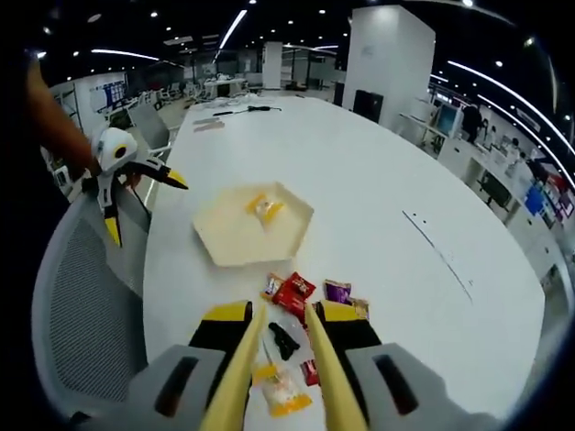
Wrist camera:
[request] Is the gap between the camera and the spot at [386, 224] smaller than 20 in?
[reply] Yes
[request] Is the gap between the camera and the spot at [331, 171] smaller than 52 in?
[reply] Yes
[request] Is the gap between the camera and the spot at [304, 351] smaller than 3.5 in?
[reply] No
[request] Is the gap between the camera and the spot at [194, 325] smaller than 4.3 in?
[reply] No
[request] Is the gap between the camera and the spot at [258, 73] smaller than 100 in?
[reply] No
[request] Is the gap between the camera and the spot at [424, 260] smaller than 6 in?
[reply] No
